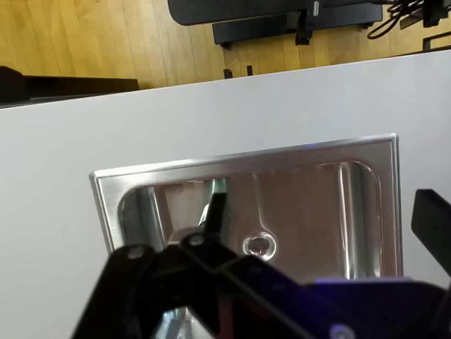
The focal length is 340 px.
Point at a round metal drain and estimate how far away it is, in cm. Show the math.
Pixel: (260, 246)
Edges: (245, 239), (276, 250)
Size in the image = √((276 - 245)² + (250 - 239)²) = 33 px
Physical size ≈ 6.6 cm
Distance = focal length · physical size / size in the image = 340 · 6.6 / 33 = 68.0 cm
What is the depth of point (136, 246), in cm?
11.0
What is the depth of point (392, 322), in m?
0.082
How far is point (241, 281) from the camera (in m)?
0.088
